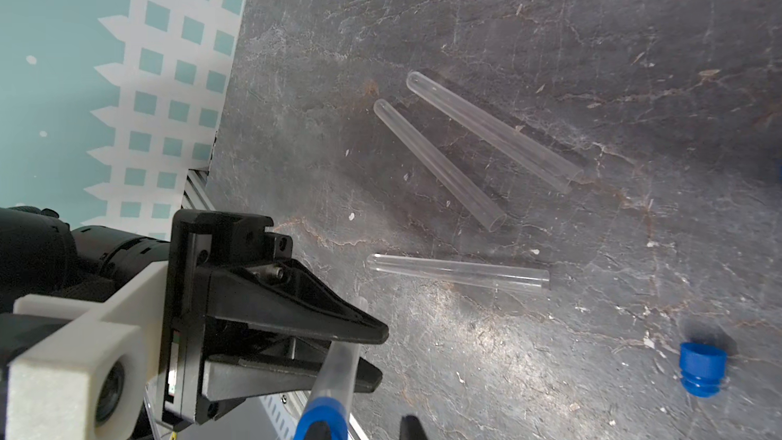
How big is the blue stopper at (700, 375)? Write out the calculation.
True span ≈ 2.3 cm
Endpoints: (698, 396), (704, 344)
Span in pixels = √((704 − 698)² + (396 − 344)²) = 52 px
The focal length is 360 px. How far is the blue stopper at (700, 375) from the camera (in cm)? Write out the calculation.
Depth = focal length × true span / span in pixels = 360 × 2.3 / 52 = 15.9 cm
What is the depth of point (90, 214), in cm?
59.8
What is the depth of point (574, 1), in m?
0.210
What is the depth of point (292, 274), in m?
0.199
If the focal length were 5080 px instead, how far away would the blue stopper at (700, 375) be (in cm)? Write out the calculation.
Depth = focal length × true span / span in pixels = 5080 × 2.3 / 52 = 224.7 cm
